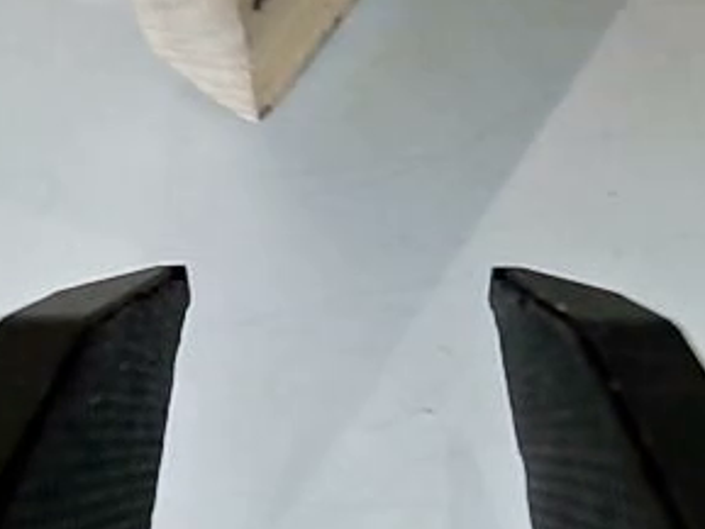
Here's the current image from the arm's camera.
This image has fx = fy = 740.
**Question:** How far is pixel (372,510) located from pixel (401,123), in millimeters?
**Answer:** Best guess: 69 millimeters.

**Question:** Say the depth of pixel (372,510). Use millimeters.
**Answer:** Pixel (372,510) sits about 117 millimeters away.

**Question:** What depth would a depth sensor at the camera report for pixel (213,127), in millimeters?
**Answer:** Approximately 140 millimeters.

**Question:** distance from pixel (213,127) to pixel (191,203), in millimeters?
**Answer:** My estimate is 16 millimeters.

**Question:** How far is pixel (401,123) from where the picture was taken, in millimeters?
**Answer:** I'd estimate 138 millimeters.

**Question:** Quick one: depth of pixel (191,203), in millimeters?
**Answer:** Roughly 136 millimeters.

